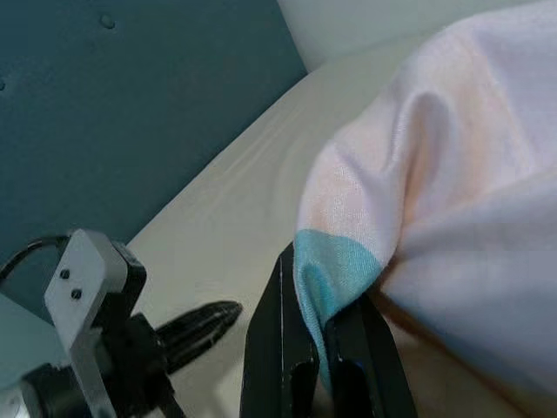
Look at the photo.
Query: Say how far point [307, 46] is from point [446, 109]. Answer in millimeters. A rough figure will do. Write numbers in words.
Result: Eight hundred seventy-three millimetres
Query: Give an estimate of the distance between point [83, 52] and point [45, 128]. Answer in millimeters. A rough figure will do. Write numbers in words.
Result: One hundred forty millimetres
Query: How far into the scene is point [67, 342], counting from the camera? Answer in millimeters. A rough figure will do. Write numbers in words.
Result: One hundred fifty-four millimetres
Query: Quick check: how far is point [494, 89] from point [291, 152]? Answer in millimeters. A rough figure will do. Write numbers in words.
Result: Five hundred six millimetres
